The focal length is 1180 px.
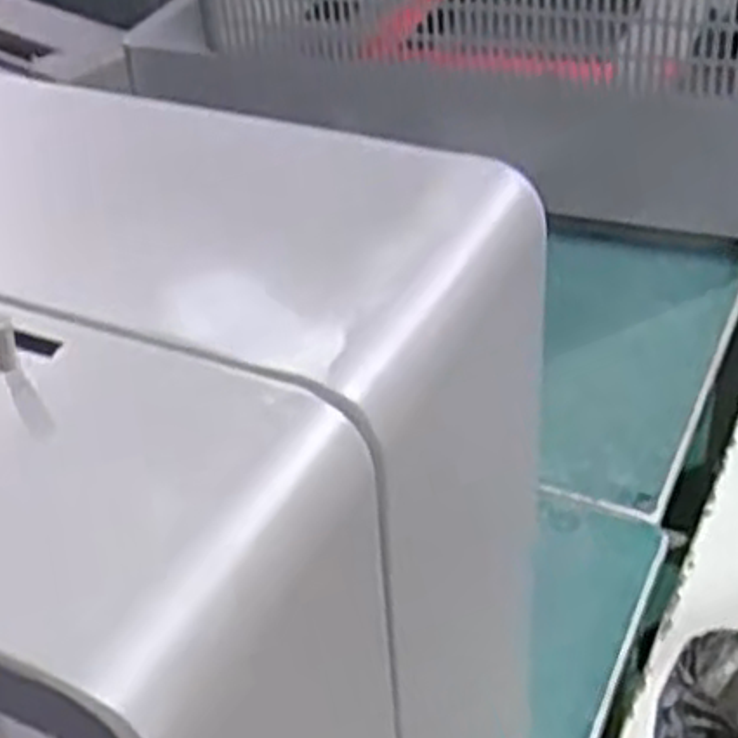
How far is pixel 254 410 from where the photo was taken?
10.35 inches

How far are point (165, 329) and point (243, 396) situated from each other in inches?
1.33

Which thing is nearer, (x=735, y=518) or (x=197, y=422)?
(x=197, y=422)

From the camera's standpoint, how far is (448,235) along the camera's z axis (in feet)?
1.05

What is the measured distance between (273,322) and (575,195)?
666 millimetres

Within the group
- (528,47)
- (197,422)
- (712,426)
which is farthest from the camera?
(528,47)

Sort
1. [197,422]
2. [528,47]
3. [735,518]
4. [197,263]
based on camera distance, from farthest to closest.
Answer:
1. [528,47]
2. [735,518]
3. [197,263]
4. [197,422]

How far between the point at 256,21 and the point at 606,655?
0.60 metres

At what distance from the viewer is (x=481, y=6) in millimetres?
875

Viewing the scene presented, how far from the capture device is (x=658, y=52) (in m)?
0.83

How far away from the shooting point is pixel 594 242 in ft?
3.05

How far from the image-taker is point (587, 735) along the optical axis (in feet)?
2.04

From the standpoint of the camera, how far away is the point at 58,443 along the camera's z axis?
0.26m

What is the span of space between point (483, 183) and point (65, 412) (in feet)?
0.46

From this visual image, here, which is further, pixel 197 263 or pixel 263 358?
pixel 197 263

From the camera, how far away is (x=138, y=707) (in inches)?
8.41

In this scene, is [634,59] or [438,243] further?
[634,59]

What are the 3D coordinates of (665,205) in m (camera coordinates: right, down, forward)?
(0.228, -0.126, 0.904)

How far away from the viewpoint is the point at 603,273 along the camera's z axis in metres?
0.91

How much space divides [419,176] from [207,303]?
0.08m

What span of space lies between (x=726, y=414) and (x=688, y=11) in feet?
0.91

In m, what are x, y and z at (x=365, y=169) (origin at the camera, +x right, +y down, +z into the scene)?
(-0.001, -0.058, 0.338)

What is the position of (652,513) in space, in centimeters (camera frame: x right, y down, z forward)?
(17.5, 8.9, 73.5)
